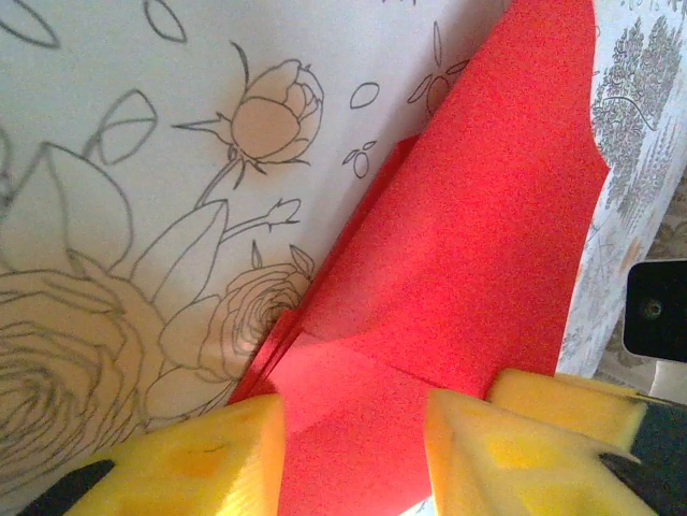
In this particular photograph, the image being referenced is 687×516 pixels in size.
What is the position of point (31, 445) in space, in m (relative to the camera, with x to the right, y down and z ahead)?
(-0.046, 0.027, 0.060)

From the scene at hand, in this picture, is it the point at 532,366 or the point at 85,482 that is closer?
the point at 85,482

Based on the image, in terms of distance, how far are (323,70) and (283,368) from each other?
6.0 cm

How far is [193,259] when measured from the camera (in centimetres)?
6.8

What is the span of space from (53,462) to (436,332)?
0.089 metres

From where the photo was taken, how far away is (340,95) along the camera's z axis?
78 millimetres

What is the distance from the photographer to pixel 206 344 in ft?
0.251

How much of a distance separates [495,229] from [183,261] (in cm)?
8.6

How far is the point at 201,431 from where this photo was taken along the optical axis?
73mm

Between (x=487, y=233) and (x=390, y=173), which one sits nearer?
(x=390, y=173)

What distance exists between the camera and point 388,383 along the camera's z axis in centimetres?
11.2

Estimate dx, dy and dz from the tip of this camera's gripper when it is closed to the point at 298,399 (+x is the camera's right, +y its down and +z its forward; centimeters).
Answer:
(-1.3, -0.2, 0.2)

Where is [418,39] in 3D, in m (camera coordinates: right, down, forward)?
(0.015, -0.046, 0.087)

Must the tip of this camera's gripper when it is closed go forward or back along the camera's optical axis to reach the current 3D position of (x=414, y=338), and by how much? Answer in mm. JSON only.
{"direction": "forward", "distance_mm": 19}

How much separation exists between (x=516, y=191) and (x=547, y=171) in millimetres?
16

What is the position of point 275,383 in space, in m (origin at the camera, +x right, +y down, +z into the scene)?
(-0.016, 0.027, 0.090)

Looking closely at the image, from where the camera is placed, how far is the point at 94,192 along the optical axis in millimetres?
54

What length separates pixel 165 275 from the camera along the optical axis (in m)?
0.066

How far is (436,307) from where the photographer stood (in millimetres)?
114

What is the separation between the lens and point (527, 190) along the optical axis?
122 mm

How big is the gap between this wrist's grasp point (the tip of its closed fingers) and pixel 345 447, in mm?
23

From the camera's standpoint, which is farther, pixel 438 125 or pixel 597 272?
pixel 597 272

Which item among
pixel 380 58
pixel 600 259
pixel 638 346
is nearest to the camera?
pixel 380 58

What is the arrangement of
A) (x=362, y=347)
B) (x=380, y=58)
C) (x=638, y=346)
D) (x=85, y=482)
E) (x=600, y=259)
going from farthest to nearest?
(x=600, y=259)
(x=638, y=346)
(x=362, y=347)
(x=380, y=58)
(x=85, y=482)

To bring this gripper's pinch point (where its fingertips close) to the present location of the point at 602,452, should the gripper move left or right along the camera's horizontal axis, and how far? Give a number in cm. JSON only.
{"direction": "right", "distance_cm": 3.7}

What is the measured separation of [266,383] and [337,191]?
4.3cm

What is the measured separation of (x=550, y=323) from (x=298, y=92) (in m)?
0.120
